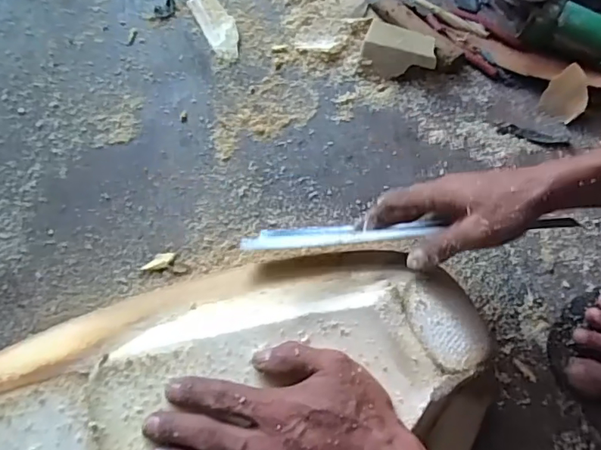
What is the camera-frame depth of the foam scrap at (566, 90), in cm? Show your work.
Edge pixels: (583, 69), (552, 118)
Physical span across the view ≈ 7.3 cm
Apparent span = √((583 - 552)² + (118 - 69)²) = 58 px
Focal length ≈ 500 px
Distance from the camera = focal length · physical span / apparent span = 500 · 7.3 / 58 = 62.9 cm
